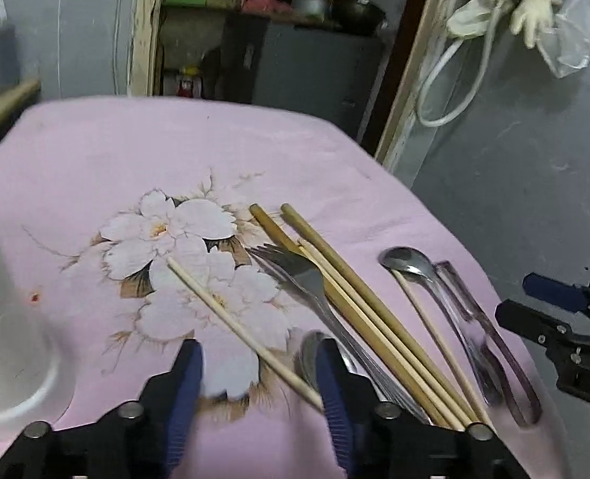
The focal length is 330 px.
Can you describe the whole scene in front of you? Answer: A pink table decorated with pale flowers holds a fork, spoons and several chopsticks, with part of a white object at the left edge. Black gripper parts show along the bottom and at the right edge. Behind the table are a grey wall, a doorway, and a pale glove and a plastic bag hanging at the upper right.
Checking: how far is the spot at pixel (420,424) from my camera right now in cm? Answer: It's 7.3 centimetres away.
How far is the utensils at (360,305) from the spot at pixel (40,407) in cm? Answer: It's about 19.4 centimetres.
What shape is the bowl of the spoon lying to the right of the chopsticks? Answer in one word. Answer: Oval
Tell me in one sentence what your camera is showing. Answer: Chopsticks, a fork and spoons are lying on a pink table with a floral pattern, with black gripper fingers visible at the edge of the view.
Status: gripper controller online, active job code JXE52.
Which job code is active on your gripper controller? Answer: Job code JXE52
